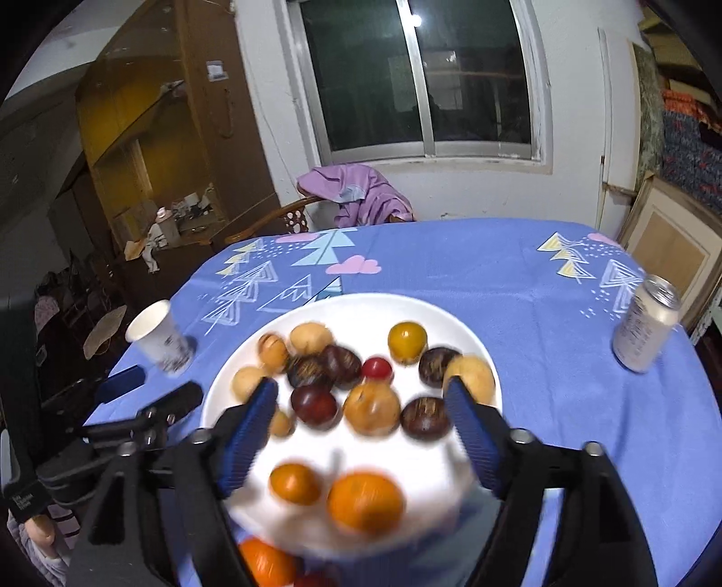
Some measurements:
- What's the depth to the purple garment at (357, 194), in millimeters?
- about 958mm
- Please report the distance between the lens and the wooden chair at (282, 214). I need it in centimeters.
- about 105.4cm
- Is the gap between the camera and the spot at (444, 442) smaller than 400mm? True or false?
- true
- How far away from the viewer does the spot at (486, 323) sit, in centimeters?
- about 28.7cm
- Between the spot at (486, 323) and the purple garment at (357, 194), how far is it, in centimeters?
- about 81.5cm
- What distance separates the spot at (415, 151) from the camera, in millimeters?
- about 1180mm
